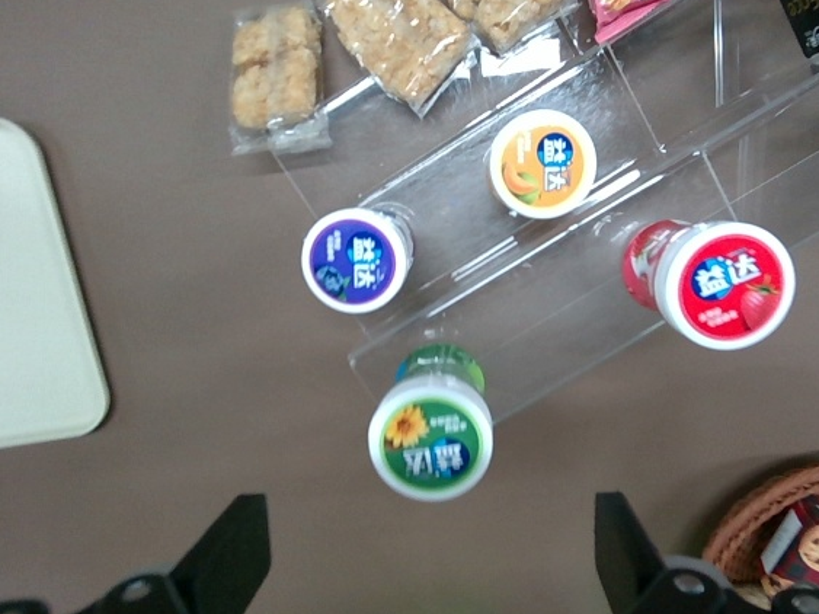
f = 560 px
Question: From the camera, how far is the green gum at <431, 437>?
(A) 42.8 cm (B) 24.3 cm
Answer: B

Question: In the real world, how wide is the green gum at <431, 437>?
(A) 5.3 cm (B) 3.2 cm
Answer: A

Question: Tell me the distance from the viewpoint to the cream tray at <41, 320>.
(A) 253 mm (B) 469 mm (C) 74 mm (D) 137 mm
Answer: B

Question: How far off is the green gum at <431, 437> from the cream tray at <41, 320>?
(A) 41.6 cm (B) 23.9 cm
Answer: A

